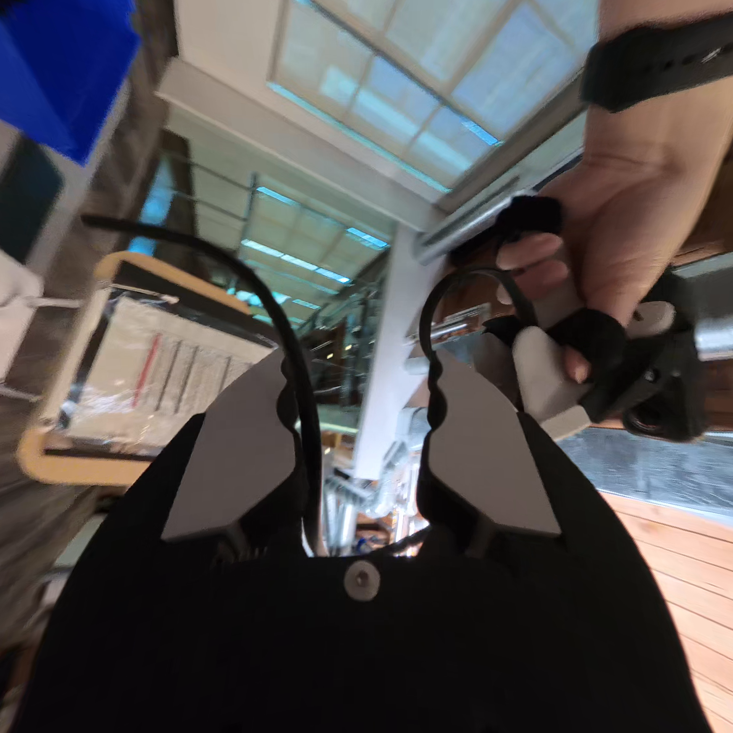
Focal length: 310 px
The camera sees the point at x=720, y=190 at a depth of 1661 millimetres.
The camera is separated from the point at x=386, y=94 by 2714 millimetres.
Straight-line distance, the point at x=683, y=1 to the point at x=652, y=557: 2569 millimetres.
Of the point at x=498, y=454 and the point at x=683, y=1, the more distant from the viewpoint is the point at x=683, y=1.
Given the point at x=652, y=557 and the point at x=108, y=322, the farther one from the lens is the point at x=652, y=557.
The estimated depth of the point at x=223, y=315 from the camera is 558 millimetres.
